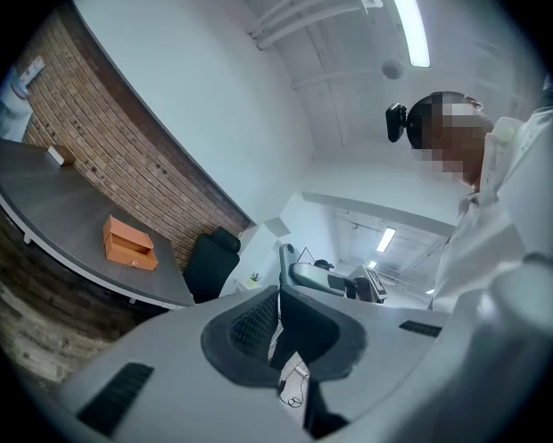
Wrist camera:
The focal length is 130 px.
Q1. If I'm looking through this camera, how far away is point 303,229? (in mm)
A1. 2435 mm

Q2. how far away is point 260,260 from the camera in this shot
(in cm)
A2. 171.5 cm

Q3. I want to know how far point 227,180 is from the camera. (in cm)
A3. 116.8 cm

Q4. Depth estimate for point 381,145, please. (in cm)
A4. 152.2 cm

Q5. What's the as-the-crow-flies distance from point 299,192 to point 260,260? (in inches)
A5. 39.9 in

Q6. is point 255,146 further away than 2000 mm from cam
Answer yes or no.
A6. no

